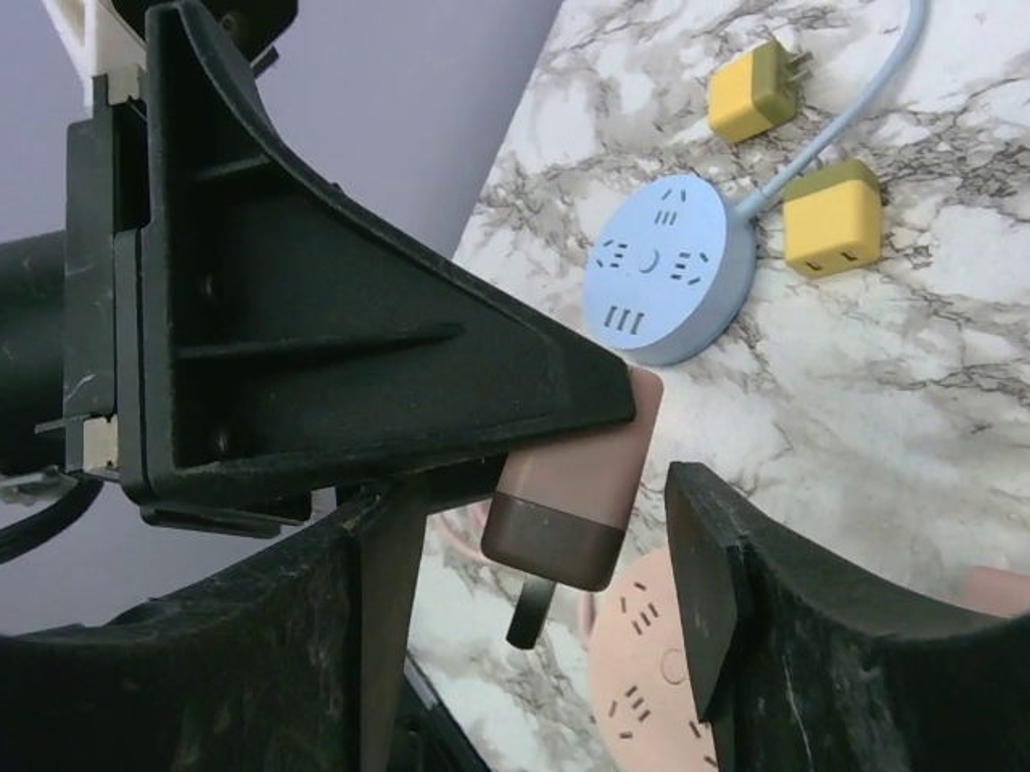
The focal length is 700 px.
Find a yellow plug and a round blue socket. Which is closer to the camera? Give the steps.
Yellow plug: at (832, 200), depth ≈ 32.5 cm
Round blue socket: at (671, 256), depth ≈ 38.9 cm
Compare the depths: 32.5 < 38.9
Answer: yellow plug
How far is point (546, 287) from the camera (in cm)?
51.9
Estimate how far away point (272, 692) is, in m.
0.071
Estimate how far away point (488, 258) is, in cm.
59.2
